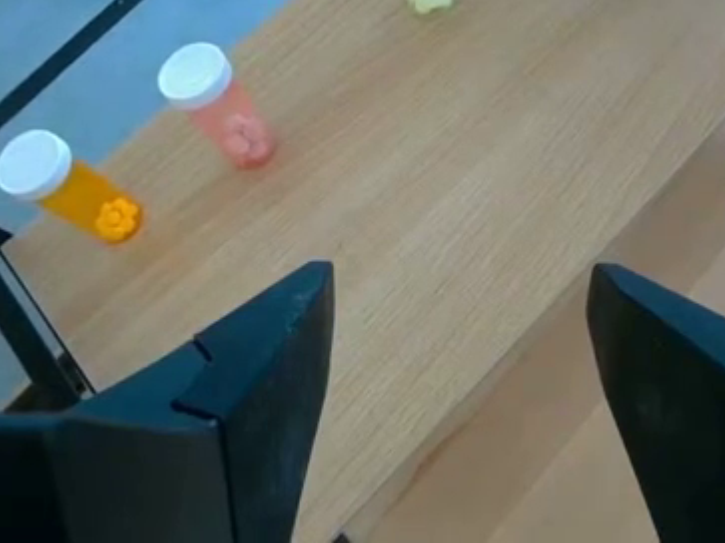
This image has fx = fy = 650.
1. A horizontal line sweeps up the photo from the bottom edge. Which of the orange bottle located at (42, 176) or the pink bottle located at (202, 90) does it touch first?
The orange bottle.
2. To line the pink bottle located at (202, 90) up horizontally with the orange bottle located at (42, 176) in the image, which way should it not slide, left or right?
Right.
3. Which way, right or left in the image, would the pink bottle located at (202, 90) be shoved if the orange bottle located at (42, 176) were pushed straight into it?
Right.
